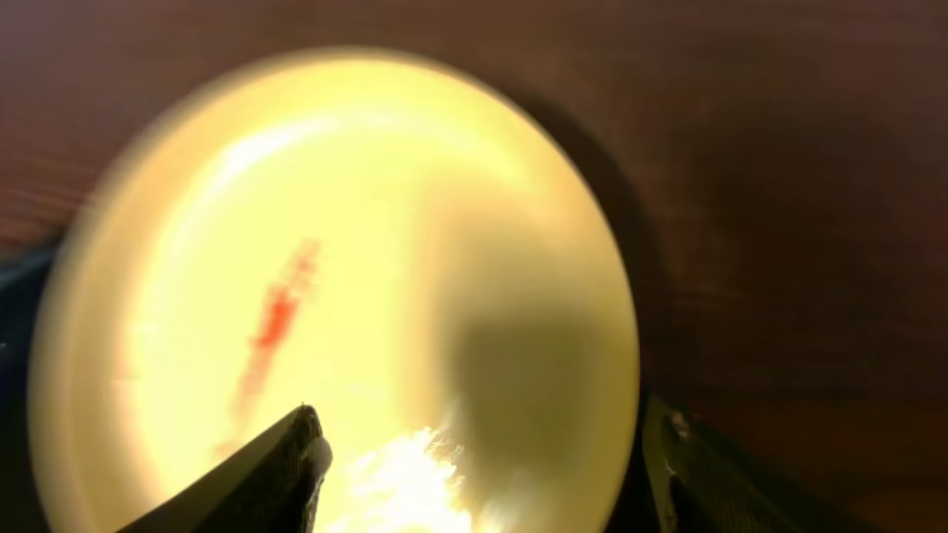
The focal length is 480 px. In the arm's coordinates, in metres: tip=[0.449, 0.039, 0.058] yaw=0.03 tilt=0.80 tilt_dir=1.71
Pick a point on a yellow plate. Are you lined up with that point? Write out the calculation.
Yellow plate: at (326, 282)
Spot straight below the gripper: (491, 444)
Gap right in the picture ≈ -0.052 m
Gap up in the picture ≈ 0.049 m
Picture right, in the arm's axes = (cos(yaw), sin(yaw)) = (cos(0.03), sin(0.03)) = (1.000, 0.030)
Picture up, in the arm's axes = (-sin(yaw), cos(yaw)) = (-0.030, 1.000)
Move = gap right · picture right + gap up · picture up = -0.052 · (1.000, 0.030) + 0.049 · (-0.030, 1.000) = (-0.053, 0.047) m
New position = tip + move = (0.449, 0.039) + (-0.053, 0.047) = (0.396, 0.086) m
Length of the move = √((-0.053)² + 0.047²) = 0.071 m
Lined up (within 0.02 m)? 0.071 ≥ 0.02, so no
